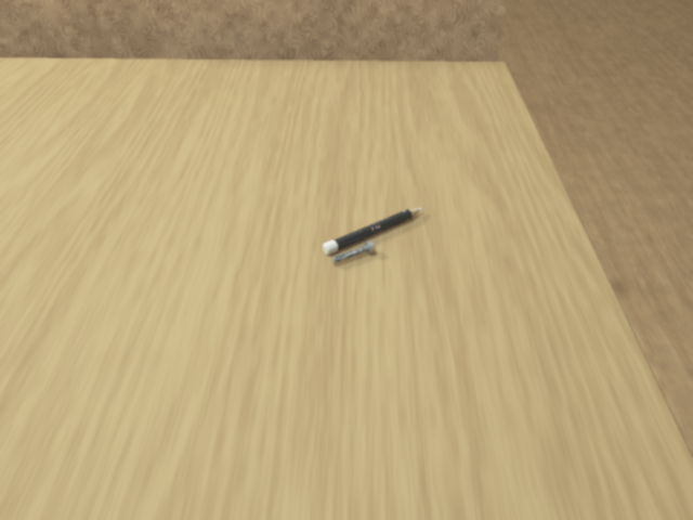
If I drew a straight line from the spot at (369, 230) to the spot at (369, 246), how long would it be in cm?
roughly 2.3 cm
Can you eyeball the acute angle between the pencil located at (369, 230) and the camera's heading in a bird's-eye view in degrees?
roughly 55°
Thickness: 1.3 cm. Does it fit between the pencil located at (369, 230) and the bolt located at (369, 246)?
nope
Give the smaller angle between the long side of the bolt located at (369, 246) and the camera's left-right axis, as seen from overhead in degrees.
roughly 30°
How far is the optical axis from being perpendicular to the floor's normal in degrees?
roughly 39°
